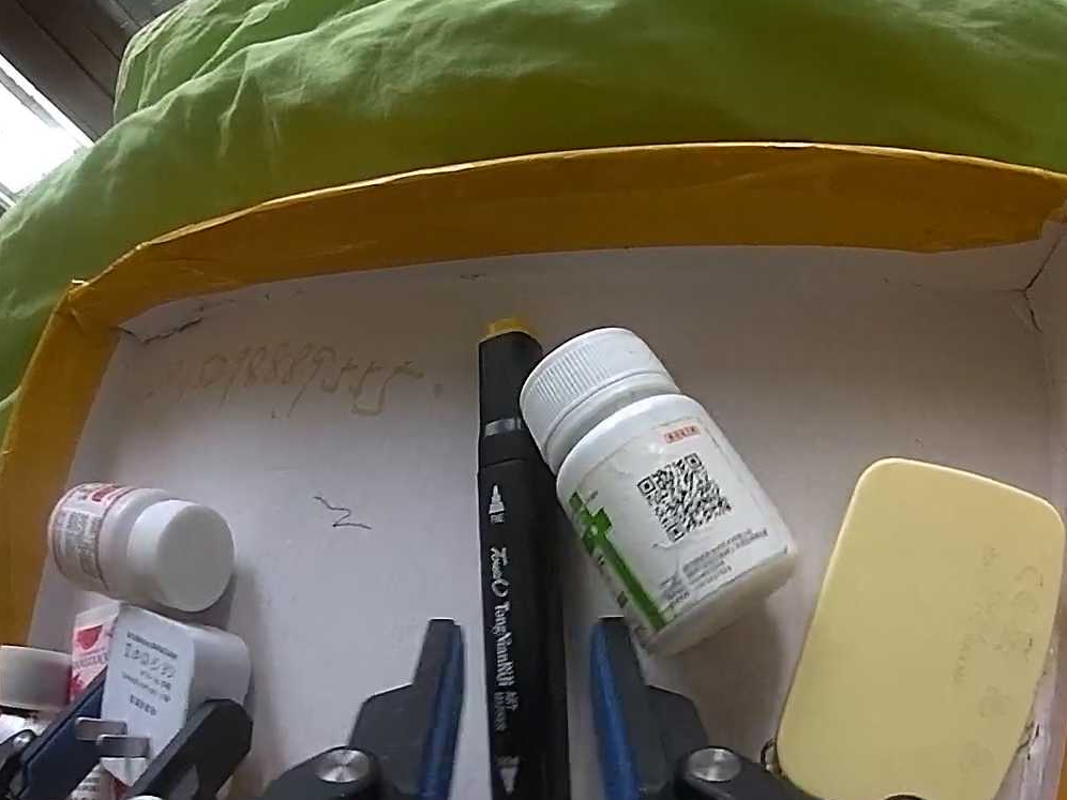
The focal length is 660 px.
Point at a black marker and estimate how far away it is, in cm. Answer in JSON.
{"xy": [524, 631], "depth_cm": 12.5}
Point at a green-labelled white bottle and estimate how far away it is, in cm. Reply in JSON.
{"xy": [652, 492], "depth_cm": 11.0}
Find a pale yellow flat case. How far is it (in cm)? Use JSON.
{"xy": [920, 631], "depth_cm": 9.4}
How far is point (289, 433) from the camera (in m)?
0.18
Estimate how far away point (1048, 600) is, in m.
0.09
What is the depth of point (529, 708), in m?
0.12
